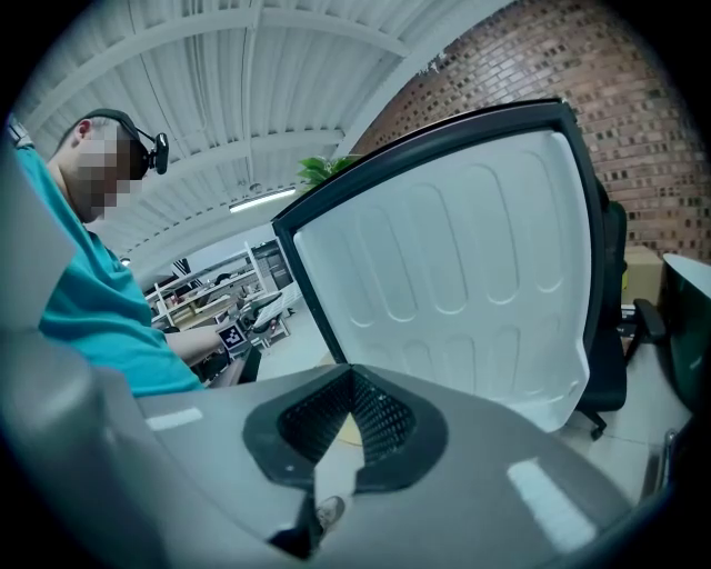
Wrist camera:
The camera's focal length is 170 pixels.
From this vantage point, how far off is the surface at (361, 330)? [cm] 27.3cm.
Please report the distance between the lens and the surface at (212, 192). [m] 1.898m.
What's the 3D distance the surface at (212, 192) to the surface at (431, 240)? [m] 3.110m.
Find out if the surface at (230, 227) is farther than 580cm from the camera No.
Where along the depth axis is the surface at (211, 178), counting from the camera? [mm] 1632mm.
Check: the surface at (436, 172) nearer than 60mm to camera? No.
